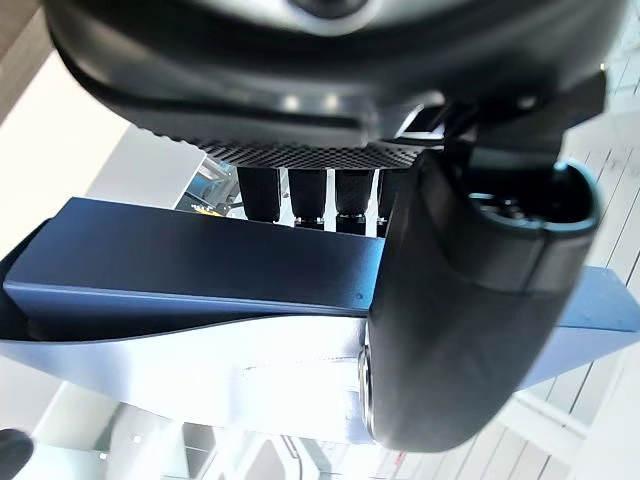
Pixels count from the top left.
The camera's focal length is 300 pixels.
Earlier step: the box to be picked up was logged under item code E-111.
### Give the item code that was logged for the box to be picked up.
E-111

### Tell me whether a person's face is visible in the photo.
no

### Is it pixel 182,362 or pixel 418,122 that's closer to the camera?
pixel 418,122

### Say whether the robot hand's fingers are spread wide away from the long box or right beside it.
right beside it

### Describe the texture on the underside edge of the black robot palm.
a fine raised grid of bumps

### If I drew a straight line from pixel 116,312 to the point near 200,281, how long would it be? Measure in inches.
~1.1 inches

